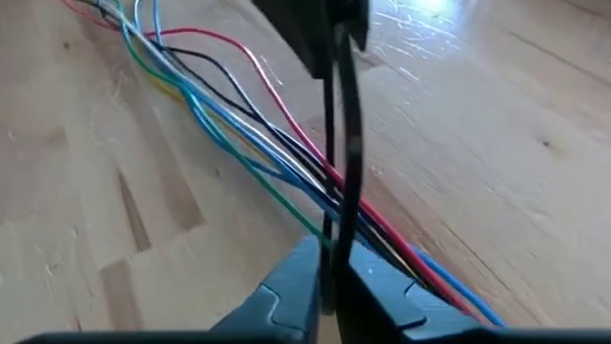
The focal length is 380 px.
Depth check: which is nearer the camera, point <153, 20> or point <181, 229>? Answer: point <181, 229>
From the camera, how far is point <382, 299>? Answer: 67 mm
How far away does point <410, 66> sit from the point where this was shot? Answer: 224 mm
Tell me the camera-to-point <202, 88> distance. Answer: 214 mm
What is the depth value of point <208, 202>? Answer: 160 mm
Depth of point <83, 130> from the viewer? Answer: 192 mm
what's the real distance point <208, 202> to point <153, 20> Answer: 173 mm
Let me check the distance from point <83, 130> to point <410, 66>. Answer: 180 mm
